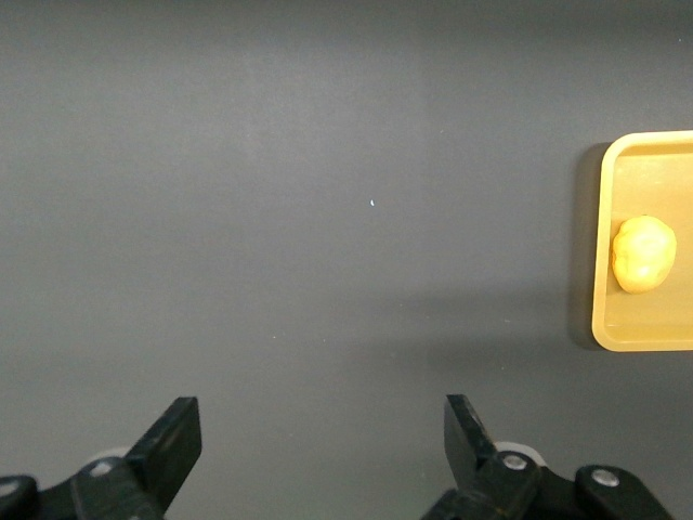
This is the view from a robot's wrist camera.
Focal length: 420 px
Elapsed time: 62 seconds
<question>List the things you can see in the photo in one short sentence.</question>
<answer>A yellow tray holding a lumpy yellow object sits on a grey surface, with two black gripper fingers at the bottom edge.</answer>
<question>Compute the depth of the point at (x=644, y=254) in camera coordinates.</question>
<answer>About 46.1 centimetres.</answer>
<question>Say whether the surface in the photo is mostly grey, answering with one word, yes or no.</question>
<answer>Yes</answer>
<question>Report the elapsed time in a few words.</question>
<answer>62 seconds</answer>
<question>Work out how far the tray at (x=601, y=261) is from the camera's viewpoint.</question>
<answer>The camera is 49.8 centimetres from the tray at (x=601, y=261).</answer>
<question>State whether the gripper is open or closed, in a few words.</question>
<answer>The gripper is open.</answer>
